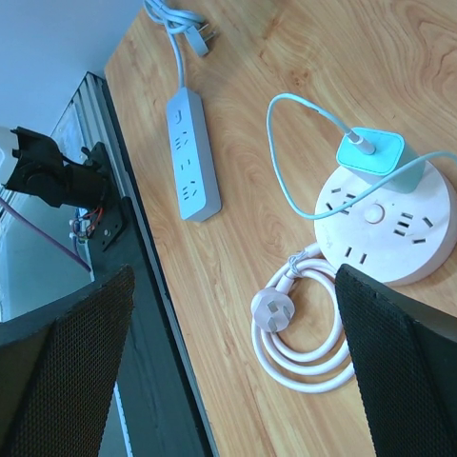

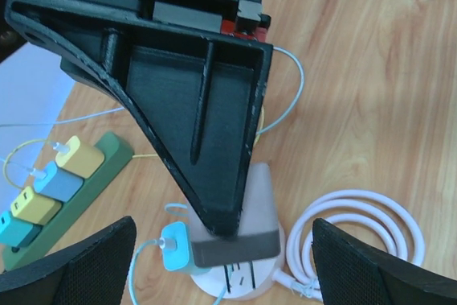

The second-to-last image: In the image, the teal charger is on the right.
